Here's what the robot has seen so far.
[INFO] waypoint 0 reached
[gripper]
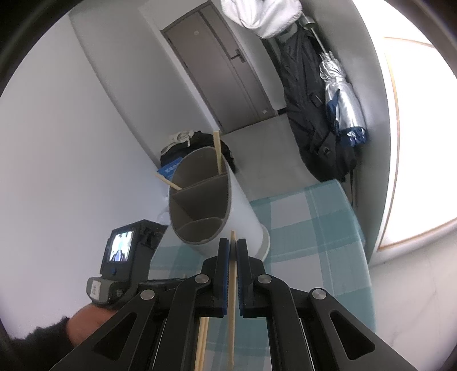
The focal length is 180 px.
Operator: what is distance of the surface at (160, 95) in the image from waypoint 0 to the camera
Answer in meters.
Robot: 1.56
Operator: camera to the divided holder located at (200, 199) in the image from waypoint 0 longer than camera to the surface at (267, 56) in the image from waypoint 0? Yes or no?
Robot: no
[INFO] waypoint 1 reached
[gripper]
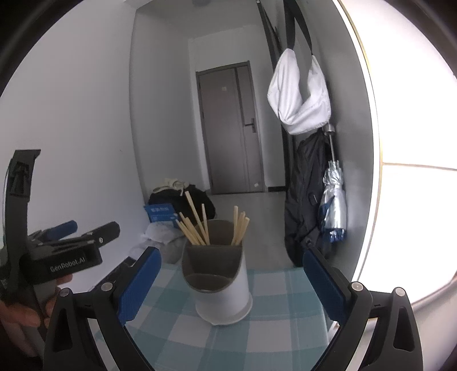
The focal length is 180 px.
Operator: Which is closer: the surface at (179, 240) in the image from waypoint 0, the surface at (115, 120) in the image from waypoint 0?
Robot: surface at (179, 240) in the image from waypoint 0
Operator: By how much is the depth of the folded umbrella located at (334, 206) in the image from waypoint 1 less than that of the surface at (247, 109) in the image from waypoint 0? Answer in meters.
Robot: 1.86
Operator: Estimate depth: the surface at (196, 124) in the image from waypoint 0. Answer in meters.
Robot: 2.12
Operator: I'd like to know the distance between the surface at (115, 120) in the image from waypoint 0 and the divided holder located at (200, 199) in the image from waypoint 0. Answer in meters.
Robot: 1.29
